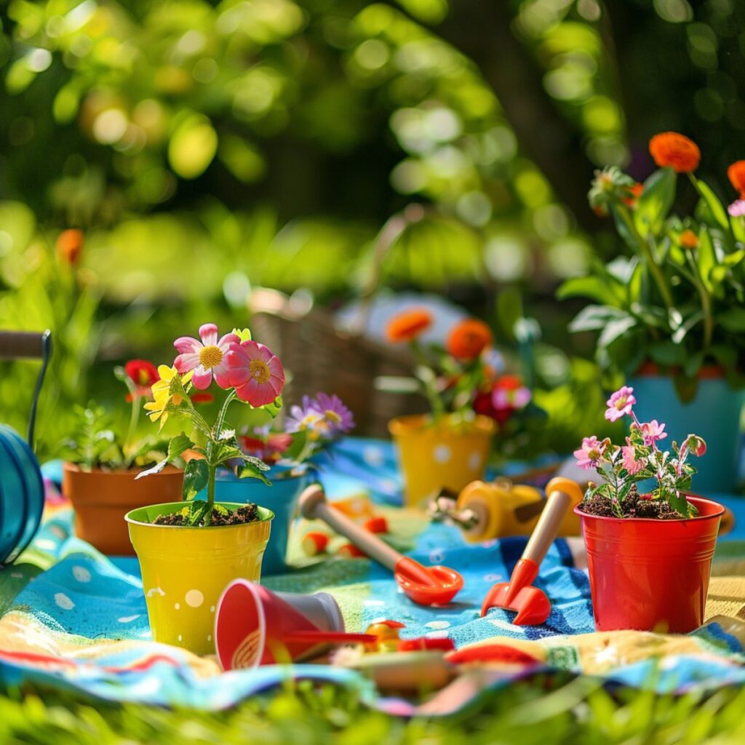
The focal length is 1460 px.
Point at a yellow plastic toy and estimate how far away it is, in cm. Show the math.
Location: (504, 510)
Opposite edges: (436, 514), (576, 515)
Apparent span = sqrt((576 - 436)^2 + (515 - 514)^2) = 140 px
True span ≈ 13.1 cm
Distance = focal length * true span / apparent span = 1460 * 13.1 / 140 = 136.6 cm
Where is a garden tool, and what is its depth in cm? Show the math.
Location: (384, 554)
Opposite edges: (301, 496), (452, 599)
Apparent span = sqrt((452 - 301)^2 + (599 - 496)^2) = 183 px
True span ≈ 15.3 cm
Distance = focal length * true span / apparent span = 1460 * 15.3 / 183 = 122.1 cm
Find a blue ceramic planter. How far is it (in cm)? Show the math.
Location: (268, 500)
Opposite edges: (225, 470), (286, 570)
Apparent span = sqrt((286 - 225)^2 + (570 - 470)^2) = 117 px
True span ≈ 10.3 cm
Distance = focal length * true span / apparent span = 1460 * 10.3 / 117 = 128.5 cm
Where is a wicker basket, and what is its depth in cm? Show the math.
Location: (332, 361)
Opposite edges: (249, 303), (420, 412)
Apparent span = sqrt((420 - 249)^2 + (412 - 303)^2) = 203 px
True span ≈ 27.0 cm
Distance = focal length * true span / apparent span = 1460 * 27.0 / 203 = 194.2 cm
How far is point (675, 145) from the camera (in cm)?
132.5
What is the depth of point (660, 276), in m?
1.503
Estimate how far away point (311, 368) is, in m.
1.914
